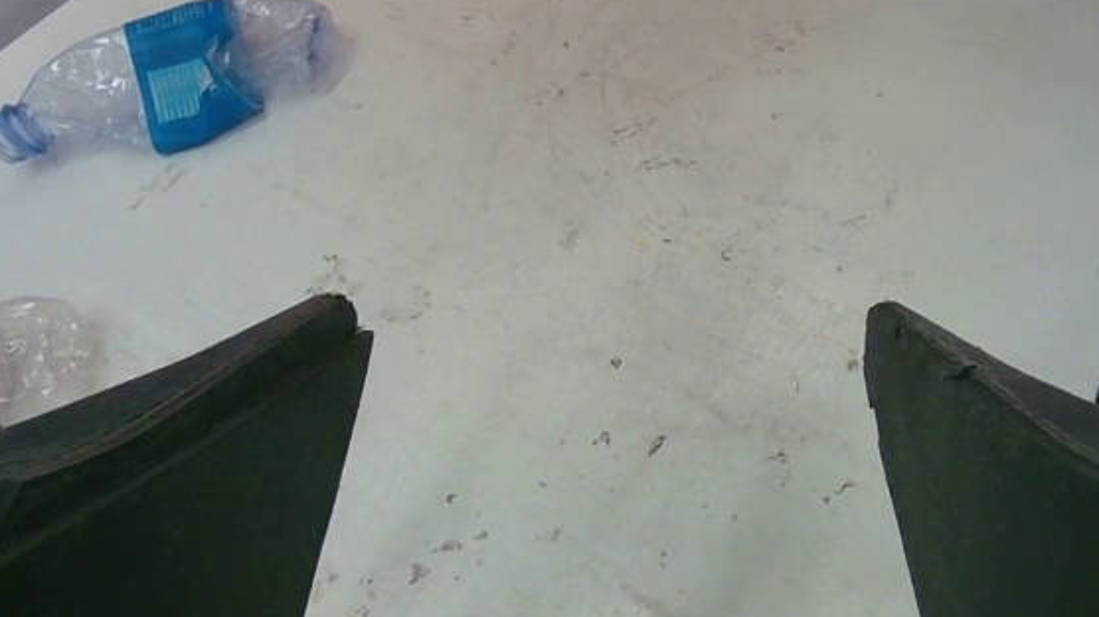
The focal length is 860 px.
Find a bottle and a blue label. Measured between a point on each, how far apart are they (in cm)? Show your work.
Bottle: at (151, 88), depth: about 50.8 cm
Blue label: at (202, 97), depth: about 50.2 cm
Difference in the image plane: about 3.5 cm
Depth difference = 50.8 - 50.2 = 0.6 cm
Straight-line distance = sqrt(difference in the image plane^2 + depth difference^2) = sqrt(3.5^2 + 0.6^2) = 3.6 cm
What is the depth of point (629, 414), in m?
0.386
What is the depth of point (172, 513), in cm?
8.9
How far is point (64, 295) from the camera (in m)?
0.458
